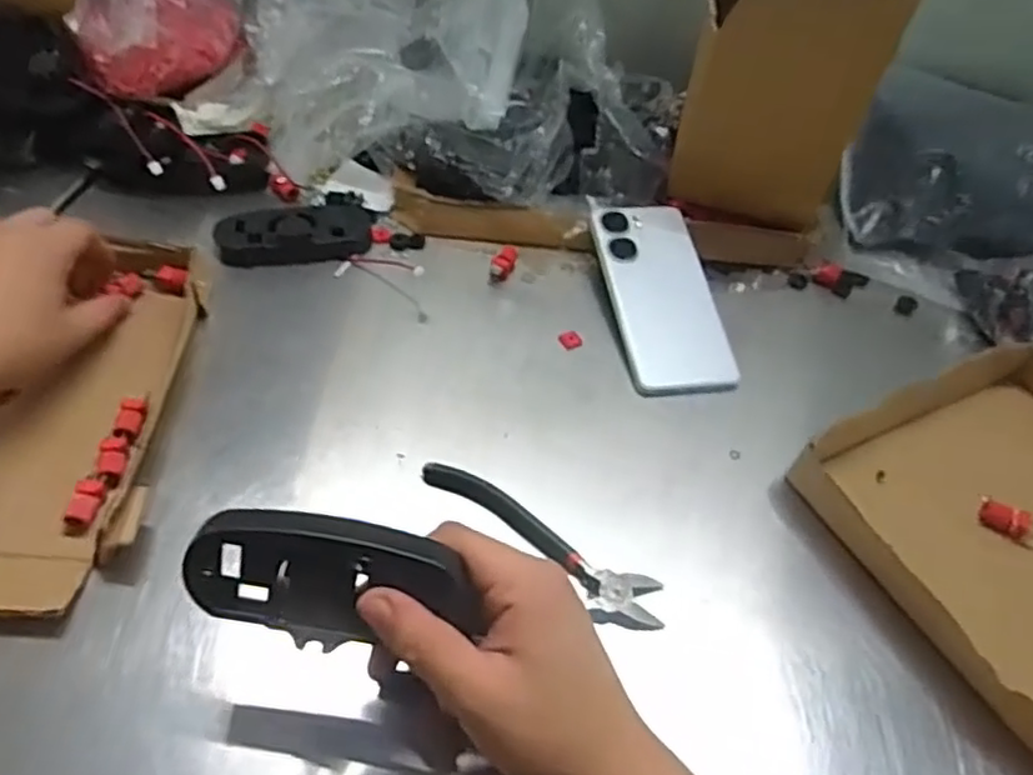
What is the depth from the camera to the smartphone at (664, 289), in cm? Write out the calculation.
Opposite edges: (636, 207), (690, 392)
Physical span parallel to the image plane ≈ 14.0 cm
Span in pixels = √((690 − 636)² + (392 − 207)²) = 193 px
Focal length ≈ 770 px
Distance = focal length × physical span ÷ span in pixels = 770 × 14.0 ÷ 193 = 55.9 cm
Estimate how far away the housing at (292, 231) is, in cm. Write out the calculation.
Opposite edges: (213, 240), (372, 228)
Physical span parallel to the image plane ≈ 12.2 cm
Span in pixels = √((372 − 213)² + (240 − 228)²) = 159 px
Distance = focal length × physical span ÷ span in pixels = 770 × 12.2 ÷ 159 = 59.1 cm
